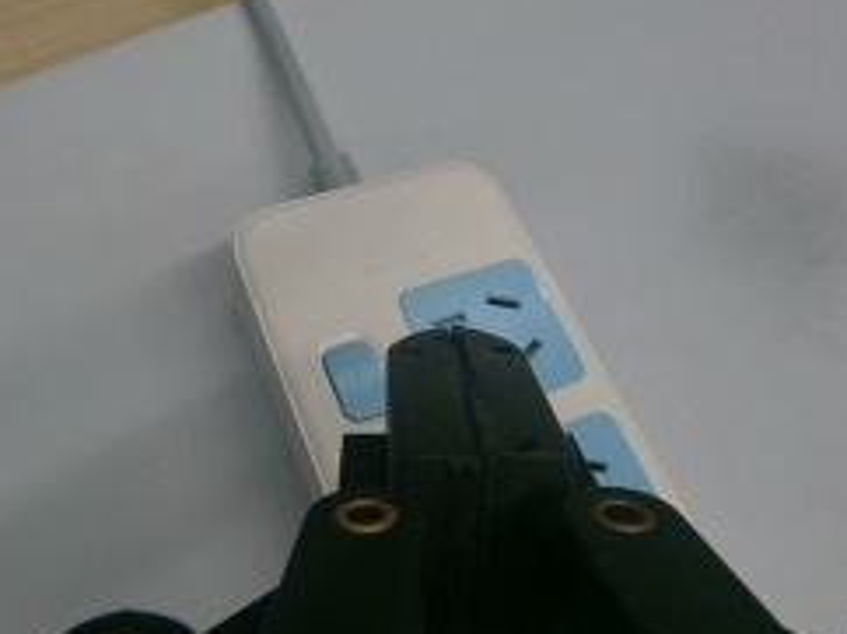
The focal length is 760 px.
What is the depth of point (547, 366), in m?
0.170
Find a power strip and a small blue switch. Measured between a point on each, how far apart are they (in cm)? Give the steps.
Power strip: at (379, 260), depth ~ 17.8 cm
Small blue switch: at (355, 369), depth ~ 16.4 cm
Difference in the image plane ~ 2.5 cm
Depth difference = 17.8 - 16.4 = 1.4 cm
Total distance = sqrt(difference in the image plane**2 + depth difference**2) = sqrt(2.5**2 + 1.4**2) = 2.9 cm
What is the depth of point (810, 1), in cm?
28.5
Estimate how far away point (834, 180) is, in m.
0.247
